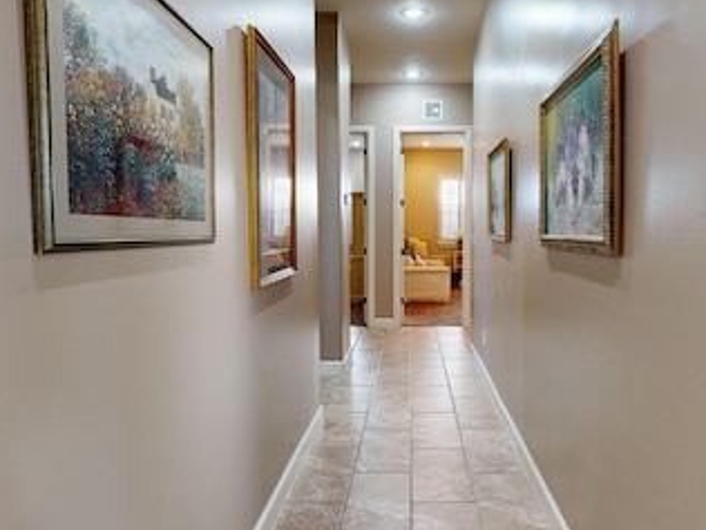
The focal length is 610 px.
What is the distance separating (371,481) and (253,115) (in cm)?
180

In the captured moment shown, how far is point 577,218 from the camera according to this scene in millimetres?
2009

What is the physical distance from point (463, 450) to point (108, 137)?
8.87ft

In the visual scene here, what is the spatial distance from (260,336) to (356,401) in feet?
6.86

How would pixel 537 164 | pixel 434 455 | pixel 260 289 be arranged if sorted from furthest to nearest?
pixel 434 455 → pixel 537 164 → pixel 260 289

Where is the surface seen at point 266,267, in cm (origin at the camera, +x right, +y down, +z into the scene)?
(-31, 1, 234)

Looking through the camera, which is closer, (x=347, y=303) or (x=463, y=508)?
(x=463, y=508)

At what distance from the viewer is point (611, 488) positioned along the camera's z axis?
1.71 meters

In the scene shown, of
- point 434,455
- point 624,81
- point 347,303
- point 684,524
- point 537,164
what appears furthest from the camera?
point 347,303

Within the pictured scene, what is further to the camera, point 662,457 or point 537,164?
point 537,164

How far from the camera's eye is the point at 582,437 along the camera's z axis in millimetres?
2001

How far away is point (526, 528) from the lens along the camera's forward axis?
95.5 inches

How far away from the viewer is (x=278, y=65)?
252 centimetres

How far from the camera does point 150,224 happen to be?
4.44 ft

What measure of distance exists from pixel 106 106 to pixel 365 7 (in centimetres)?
398

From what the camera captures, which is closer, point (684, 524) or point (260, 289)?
point (684, 524)

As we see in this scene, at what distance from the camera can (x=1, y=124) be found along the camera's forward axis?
90cm

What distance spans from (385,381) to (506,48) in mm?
2593

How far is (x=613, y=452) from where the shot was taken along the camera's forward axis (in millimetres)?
1696

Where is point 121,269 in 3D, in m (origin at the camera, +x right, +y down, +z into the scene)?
(-0.45, 0.01, 1.26)

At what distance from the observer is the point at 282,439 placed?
2735mm

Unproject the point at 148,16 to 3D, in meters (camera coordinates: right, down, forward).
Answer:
(-0.42, -0.52, 1.33)

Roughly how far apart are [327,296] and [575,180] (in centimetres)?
324
